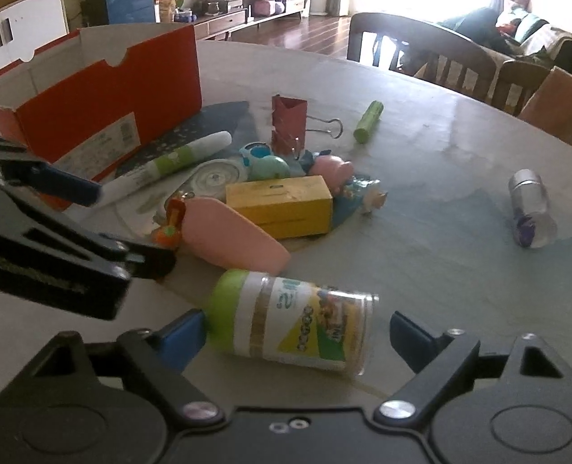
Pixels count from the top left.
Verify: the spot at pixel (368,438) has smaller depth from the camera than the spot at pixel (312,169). yes
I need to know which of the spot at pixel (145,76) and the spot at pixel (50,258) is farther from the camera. The spot at pixel (145,76), it's more distant.
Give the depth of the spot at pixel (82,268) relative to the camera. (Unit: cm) It's 10 centimeters away.
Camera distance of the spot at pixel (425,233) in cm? Approximately 25 centimeters.
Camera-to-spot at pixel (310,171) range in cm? I'd say 26 centimeters.
